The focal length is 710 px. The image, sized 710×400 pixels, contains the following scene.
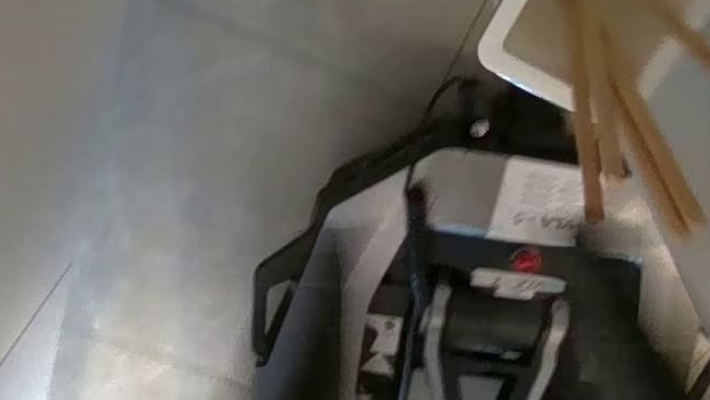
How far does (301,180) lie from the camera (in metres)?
1.06

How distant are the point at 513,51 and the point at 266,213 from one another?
31.22 inches

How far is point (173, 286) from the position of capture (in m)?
1.19

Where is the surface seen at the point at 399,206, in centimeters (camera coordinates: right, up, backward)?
(4.7, -0.9, -76.1)

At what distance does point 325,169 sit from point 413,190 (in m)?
0.31

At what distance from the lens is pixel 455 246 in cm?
76.9

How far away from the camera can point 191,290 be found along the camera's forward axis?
118.6 cm

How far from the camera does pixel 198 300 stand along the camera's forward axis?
1.19 m

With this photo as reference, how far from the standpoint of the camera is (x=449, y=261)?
77.9cm

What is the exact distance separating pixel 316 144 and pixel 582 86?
0.71m

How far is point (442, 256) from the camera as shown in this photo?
0.78 metres

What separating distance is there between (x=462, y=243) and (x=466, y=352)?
16.1 centimetres

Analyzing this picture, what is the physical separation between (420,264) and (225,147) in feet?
1.30

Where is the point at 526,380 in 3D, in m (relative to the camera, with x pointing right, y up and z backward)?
(0.208, -0.221, -0.831)

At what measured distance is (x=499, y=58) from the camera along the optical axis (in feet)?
1.10

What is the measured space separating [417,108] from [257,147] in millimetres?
242

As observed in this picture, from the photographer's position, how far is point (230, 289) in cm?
117.2

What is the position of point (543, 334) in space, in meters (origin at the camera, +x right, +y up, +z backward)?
(0.222, -0.158, -0.809)
